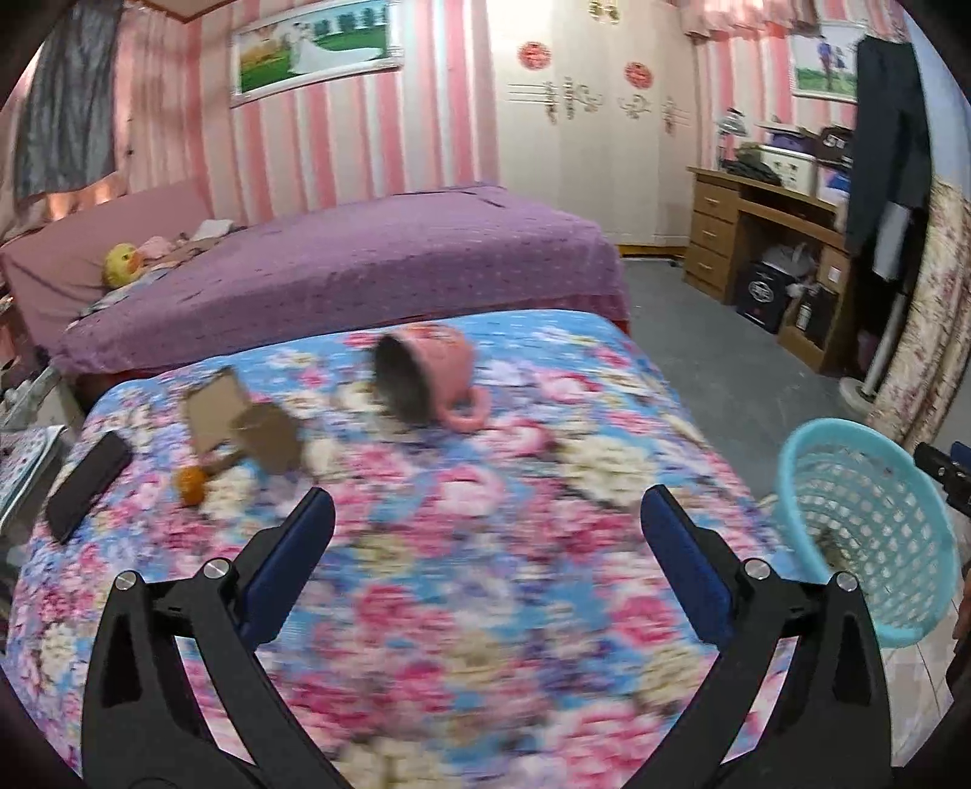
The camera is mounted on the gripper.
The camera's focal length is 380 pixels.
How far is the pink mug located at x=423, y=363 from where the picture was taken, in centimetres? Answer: roughly 26.9 centimetres
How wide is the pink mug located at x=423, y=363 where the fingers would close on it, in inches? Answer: roughly 3.3 inches
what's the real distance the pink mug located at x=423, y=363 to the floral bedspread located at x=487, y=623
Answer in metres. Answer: roughly 0.178 metres
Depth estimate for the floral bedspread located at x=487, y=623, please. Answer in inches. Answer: roughly 6.7 inches
